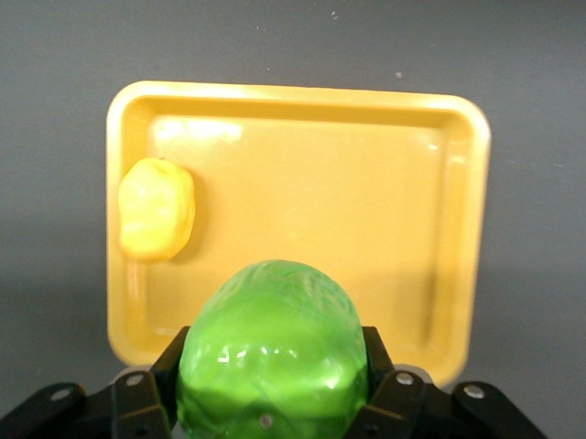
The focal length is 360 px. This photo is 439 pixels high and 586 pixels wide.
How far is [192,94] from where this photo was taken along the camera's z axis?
30.6 centimetres

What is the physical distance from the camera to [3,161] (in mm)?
344

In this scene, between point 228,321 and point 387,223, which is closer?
point 228,321

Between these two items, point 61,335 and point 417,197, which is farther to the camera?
point 61,335

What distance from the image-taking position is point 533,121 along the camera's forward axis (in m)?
0.325

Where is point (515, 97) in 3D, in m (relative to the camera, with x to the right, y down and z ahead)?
(0.202, -0.114, 0.323)

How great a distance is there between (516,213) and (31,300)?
48.7 cm

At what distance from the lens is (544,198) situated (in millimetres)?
332

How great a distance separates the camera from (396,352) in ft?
1.140

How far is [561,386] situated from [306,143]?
1.146ft

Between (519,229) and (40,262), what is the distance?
1.547ft

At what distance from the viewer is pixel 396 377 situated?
112mm

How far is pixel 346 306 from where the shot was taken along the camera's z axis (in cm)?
15.2

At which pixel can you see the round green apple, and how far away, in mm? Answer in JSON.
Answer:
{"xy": [269, 352], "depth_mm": 120}

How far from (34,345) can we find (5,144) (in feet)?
0.672

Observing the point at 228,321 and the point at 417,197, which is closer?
the point at 228,321

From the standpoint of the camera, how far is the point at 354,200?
0.338 meters

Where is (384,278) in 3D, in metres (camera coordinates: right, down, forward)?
(0.086, 0.056, 0.343)
